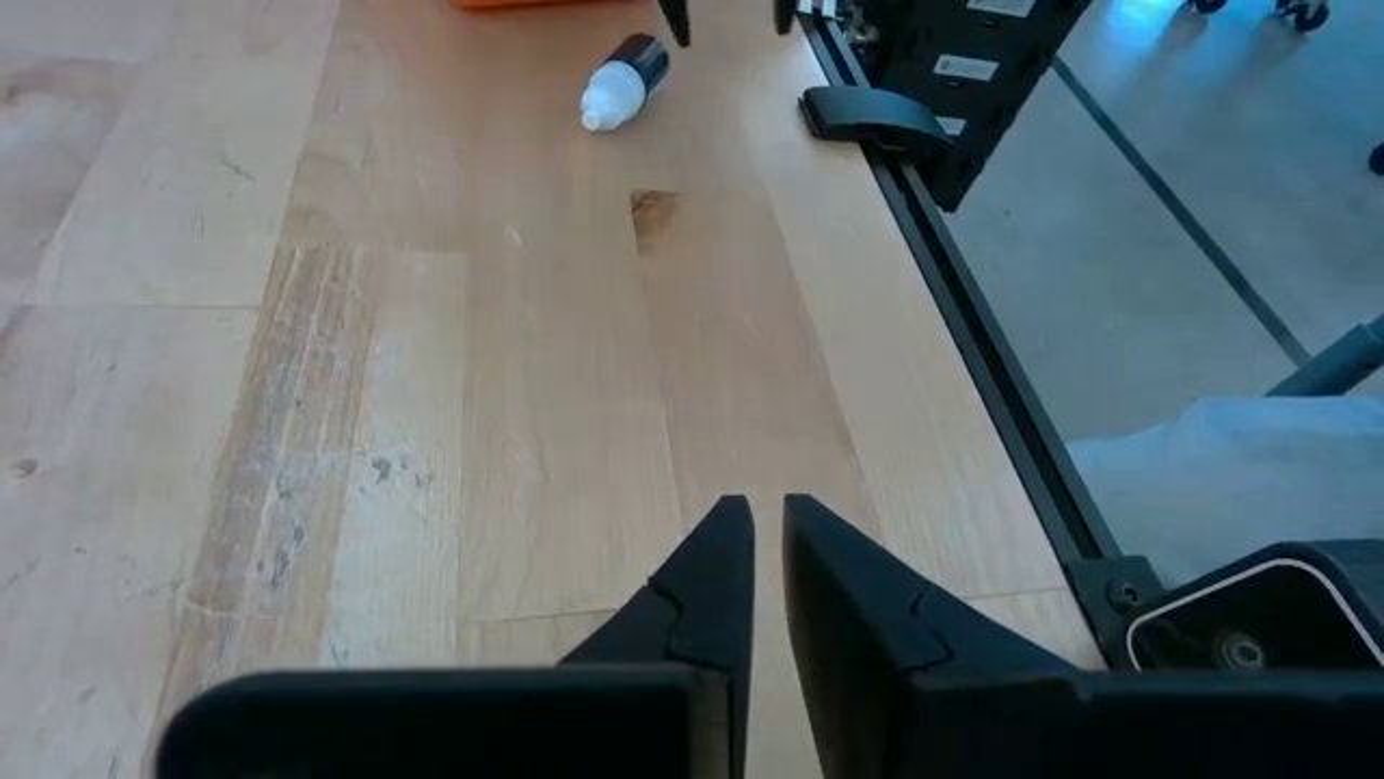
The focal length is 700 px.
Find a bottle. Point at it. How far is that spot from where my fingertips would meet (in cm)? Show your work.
Where the fingertips would meet: at (762, 519), depth: about 11.0 cm
Bottle: at (632, 72), depth: about 23.0 cm
Forward = object depth - fingertip depth = 23.0 - 11.0 = 12.0 cm
Right of the fingertips: about -3.2 cm
Down from the fingertips: about -12.6 cm
Distance = sqrt(forward^2 + right^2 + down^2) = sqrt(12.0^2 + (-3.2)^2 + (-12.6)^2) = 17.7 cm
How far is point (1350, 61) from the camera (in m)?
3.083
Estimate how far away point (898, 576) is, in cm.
7.7
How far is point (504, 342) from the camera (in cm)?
17.5
